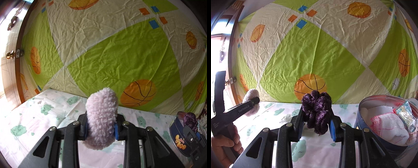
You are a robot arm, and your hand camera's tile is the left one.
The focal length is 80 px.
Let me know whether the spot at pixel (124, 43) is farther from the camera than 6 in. Yes.
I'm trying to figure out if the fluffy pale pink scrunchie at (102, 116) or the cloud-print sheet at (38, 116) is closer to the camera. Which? The fluffy pale pink scrunchie.
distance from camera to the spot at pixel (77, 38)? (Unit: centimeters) 23.9 cm.
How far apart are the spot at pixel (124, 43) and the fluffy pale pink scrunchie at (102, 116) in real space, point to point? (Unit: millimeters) 241 mm.
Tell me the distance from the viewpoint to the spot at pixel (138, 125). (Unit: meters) 0.249 m.
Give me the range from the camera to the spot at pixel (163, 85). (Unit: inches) 9.9 in.
